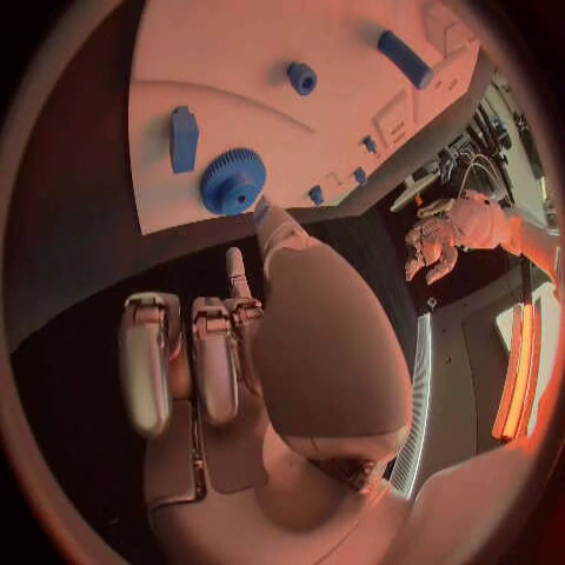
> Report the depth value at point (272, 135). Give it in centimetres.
10.9
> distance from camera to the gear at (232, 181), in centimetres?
11.4
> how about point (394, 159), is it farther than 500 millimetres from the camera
No
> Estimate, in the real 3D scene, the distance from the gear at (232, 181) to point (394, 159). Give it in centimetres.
37.7
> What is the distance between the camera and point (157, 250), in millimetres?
156
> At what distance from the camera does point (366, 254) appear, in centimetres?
136.4
